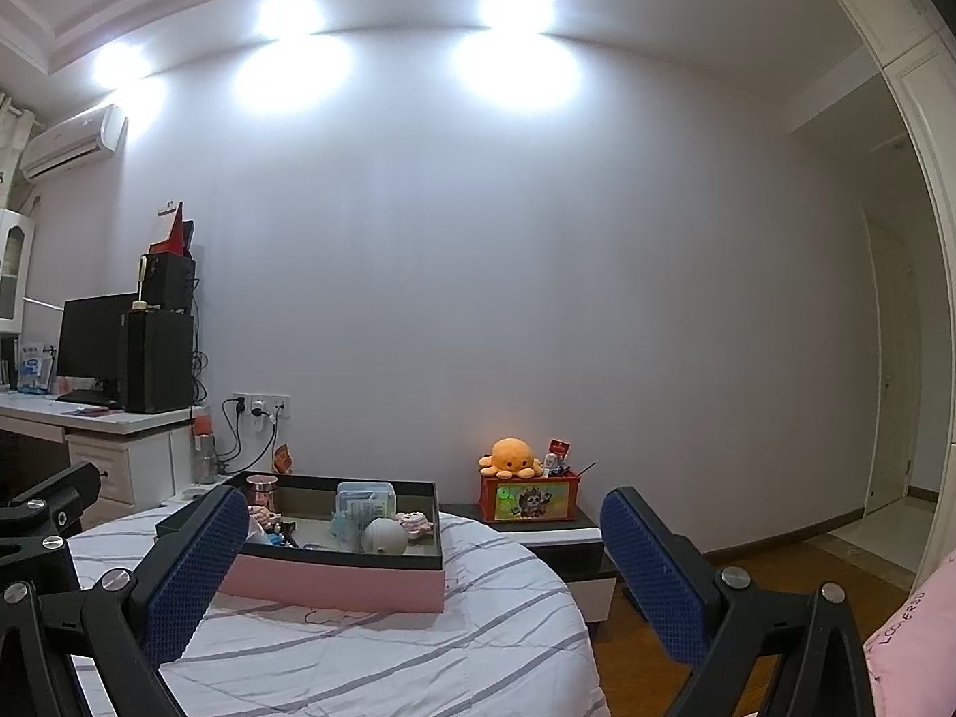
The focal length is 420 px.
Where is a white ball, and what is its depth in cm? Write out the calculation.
Pixel: (384, 536)
Edge pixels: (362, 536), (408, 536)
Span in pixels = 408 - 362 = 46 px
Physical span: about 4.2 cm
Distance = focal length * physical span / span in pixels = 420 * 4.2 / 46 = 38.3 cm
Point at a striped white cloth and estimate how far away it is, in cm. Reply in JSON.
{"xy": [361, 674], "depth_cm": 23.5}
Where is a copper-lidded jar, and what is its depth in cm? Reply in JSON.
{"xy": [262, 491], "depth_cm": 51.4}
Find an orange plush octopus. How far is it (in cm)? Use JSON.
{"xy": [511, 458], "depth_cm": 134.3}
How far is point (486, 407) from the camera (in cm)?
154.8
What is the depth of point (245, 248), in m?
1.55
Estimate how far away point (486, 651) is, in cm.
26.3
